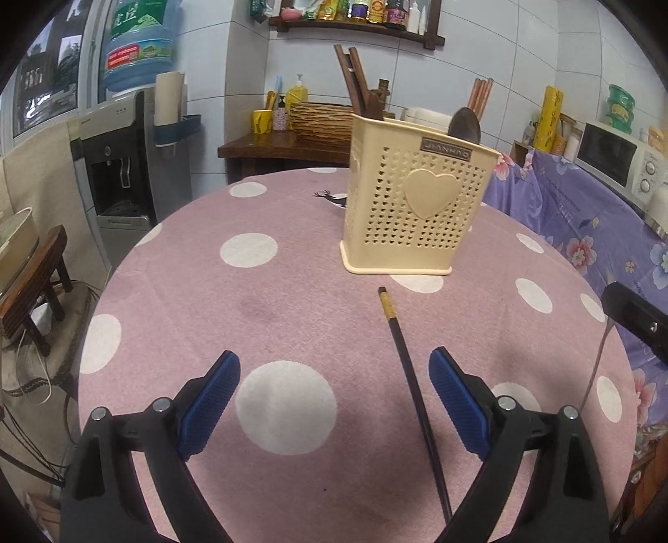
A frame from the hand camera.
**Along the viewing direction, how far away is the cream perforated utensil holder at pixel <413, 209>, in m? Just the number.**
0.224

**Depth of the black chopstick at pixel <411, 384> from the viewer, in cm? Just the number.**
17.4

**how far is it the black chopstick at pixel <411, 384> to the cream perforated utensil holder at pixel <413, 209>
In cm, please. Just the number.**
15.3

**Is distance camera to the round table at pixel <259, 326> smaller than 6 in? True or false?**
False.

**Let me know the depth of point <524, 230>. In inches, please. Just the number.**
17.9

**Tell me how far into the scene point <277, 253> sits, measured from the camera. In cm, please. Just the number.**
28.4

